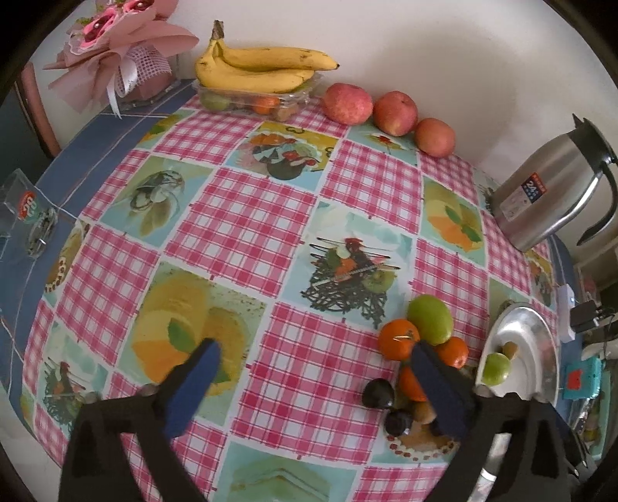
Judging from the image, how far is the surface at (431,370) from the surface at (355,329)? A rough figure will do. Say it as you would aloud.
one hundred twenty-three millimetres
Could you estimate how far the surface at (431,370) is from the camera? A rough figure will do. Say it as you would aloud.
eighty-five millimetres
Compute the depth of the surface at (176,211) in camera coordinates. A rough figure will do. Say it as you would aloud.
two hundred twenty-one millimetres
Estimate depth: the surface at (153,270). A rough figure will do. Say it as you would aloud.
one hundred ninety-three millimetres
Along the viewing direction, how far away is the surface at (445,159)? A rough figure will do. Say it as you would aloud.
three hundred forty-five millimetres
